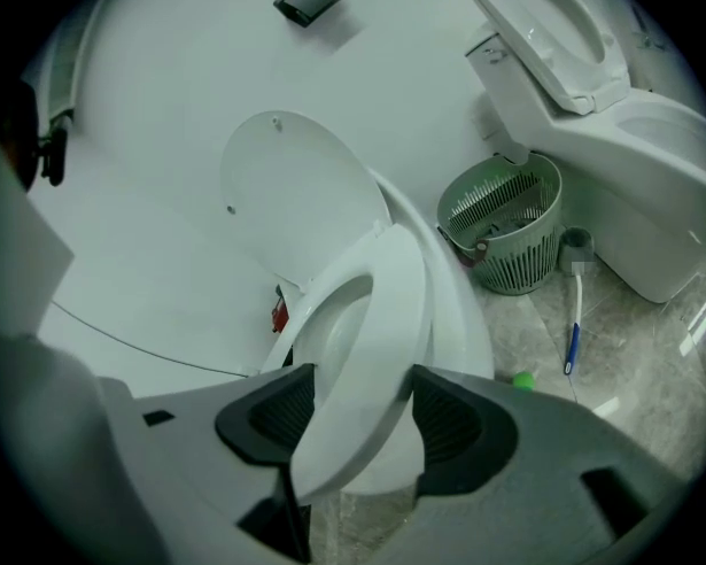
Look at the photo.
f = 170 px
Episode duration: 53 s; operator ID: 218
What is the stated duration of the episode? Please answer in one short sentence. The stated duration of the episode is 53 seconds.
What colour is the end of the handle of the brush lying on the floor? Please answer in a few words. Blue
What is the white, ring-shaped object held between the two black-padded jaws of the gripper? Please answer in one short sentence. It is a toilet seat.
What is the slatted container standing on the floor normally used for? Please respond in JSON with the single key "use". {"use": "holding or storing items"}
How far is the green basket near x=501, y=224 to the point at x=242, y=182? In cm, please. 80.4 cm
